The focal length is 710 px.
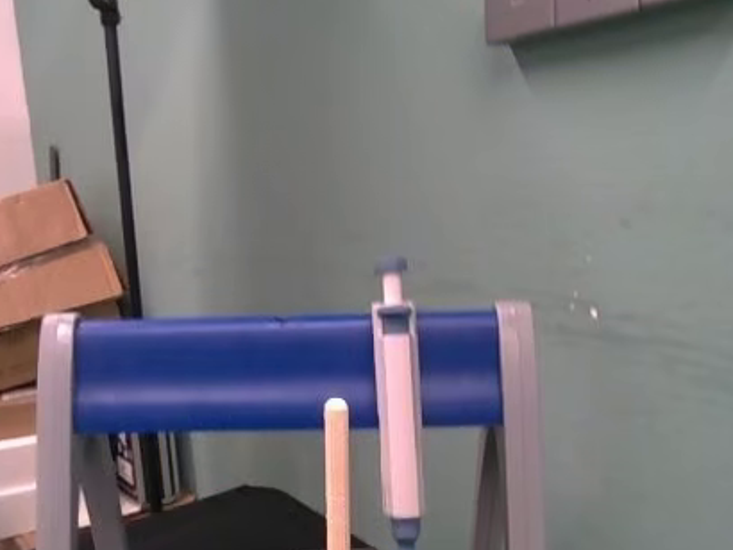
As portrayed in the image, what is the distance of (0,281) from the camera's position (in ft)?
5.07

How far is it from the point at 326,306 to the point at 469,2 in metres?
0.50

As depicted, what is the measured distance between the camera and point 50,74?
6.858 ft

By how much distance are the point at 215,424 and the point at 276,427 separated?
0.120 ft

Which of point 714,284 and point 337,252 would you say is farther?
point 337,252

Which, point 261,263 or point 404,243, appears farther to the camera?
point 261,263

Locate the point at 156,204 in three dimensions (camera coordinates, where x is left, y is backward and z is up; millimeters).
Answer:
(487, -1603, 163)

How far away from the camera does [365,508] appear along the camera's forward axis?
1119mm

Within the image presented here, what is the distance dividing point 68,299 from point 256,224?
62.5 centimetres

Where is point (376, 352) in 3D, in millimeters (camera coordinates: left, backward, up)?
(-5, -405, -45)

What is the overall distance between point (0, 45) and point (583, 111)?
2178 millimetres

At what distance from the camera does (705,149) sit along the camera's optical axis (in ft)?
2.19

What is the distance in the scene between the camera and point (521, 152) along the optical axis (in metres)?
0.82

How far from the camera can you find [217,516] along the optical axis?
2.377 feet

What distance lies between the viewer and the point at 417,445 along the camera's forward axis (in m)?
0.40

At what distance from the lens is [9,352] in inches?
62.31

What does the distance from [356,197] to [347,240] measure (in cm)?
6.9

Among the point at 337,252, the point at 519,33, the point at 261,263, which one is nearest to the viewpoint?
the point at 519,33

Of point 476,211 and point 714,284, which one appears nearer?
point 714,284

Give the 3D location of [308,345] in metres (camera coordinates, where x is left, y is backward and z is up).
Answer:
(0.035, -0.417, -0.042)

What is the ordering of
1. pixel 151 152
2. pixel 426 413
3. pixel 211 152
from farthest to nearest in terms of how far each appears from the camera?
1. pixel 151 152
2. pixel 211 152
3. pixel 426 413

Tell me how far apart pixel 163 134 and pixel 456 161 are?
0.86 m

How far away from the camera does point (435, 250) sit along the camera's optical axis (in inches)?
36.92
